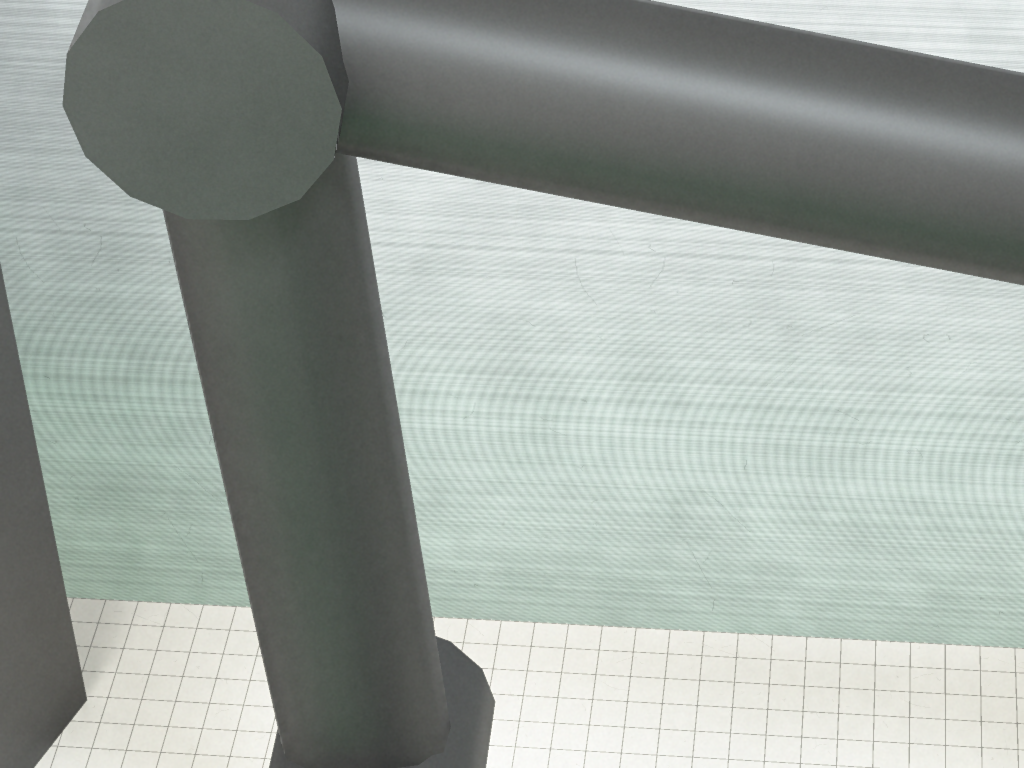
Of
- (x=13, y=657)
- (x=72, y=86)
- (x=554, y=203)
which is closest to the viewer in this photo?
(x=72, y=86)

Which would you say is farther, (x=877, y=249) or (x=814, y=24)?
(x=814, y=24)

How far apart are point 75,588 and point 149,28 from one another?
1.026m

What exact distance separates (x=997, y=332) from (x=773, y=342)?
141 millimetres

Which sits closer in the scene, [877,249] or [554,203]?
[877,249]

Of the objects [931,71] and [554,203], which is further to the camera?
[554,203]

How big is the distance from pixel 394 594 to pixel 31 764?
466 mm

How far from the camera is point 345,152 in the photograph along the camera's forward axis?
1076mm

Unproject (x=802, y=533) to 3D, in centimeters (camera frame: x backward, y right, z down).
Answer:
(-186.9, 19.6, 10.1)

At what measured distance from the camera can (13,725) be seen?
5.205 feet

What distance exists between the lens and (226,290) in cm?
111.2

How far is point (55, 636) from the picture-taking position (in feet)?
5.272

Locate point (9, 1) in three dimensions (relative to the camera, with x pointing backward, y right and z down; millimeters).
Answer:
(-1670, -302, -230)

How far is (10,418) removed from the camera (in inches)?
59.11

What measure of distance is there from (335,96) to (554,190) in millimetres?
101

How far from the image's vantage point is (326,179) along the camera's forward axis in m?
1.093

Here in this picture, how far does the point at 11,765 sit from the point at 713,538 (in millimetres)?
524

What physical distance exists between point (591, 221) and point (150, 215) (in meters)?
0.281

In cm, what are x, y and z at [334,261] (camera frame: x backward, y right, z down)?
(-111.5, -7.1, -4.9)

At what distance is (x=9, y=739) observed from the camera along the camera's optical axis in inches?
62.45

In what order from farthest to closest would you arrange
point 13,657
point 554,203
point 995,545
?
point 995,545 → point 554,203 → point 13,657

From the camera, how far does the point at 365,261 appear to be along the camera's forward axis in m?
1.138

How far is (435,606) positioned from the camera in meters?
1.954
